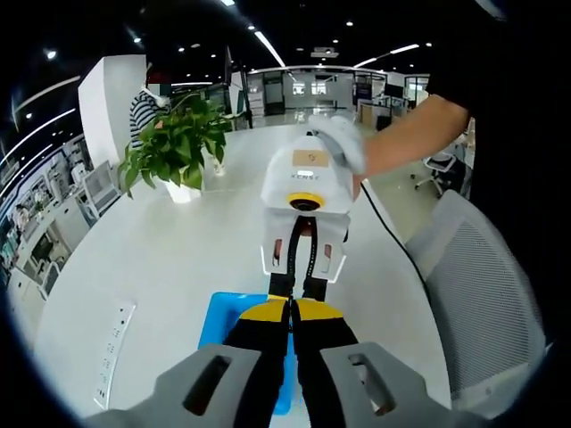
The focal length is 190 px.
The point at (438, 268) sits 10 in from the camera.
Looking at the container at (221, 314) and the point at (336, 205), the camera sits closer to the point at (336, 205).
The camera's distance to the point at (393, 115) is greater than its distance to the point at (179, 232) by 139 in.
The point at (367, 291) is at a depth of 11 in.
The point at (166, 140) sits 16 in from the camera.
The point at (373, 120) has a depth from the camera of 161 in.
